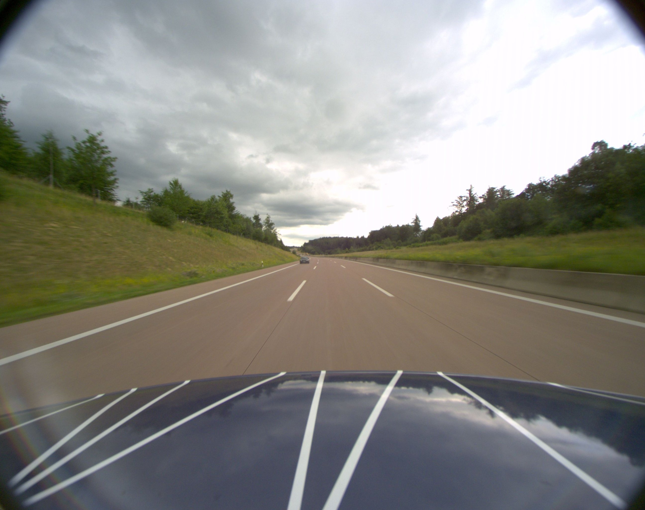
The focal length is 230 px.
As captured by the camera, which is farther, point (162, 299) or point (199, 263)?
point (199, 263)

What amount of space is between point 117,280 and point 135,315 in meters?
9.40

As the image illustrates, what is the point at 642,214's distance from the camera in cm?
3400

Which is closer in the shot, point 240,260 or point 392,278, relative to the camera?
point 392,278

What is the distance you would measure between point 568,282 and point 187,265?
25964 millimetres

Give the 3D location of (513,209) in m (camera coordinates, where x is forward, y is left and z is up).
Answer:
(52.85, -44.35, 11.22)

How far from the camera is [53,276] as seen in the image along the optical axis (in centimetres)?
1127

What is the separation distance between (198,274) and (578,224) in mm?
54668

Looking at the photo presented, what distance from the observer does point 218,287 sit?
41.2 feet

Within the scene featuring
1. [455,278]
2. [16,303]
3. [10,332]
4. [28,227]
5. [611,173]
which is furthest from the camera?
[611,173]

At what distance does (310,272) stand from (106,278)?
552 inches

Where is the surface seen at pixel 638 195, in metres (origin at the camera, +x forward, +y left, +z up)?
(33.61, -46.69, 9.21)

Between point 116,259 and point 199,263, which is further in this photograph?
point 199,263

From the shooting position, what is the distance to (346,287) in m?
11.1

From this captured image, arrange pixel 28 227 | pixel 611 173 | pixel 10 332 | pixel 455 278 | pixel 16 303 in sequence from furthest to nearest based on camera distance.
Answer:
pixel 611 173
pixel 28 227
pixel 455 278
pixel 16 303
pixel 10 332

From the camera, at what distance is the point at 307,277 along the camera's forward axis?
17035 millimetres

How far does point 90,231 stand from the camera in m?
18.2

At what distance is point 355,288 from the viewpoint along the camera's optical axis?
10660 mm

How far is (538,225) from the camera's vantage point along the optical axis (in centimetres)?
5170

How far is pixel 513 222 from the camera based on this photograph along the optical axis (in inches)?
2154

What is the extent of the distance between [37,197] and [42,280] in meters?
13.9

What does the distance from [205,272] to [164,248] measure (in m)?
7.12

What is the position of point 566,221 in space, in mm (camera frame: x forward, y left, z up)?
(37892, -40559, 6058)
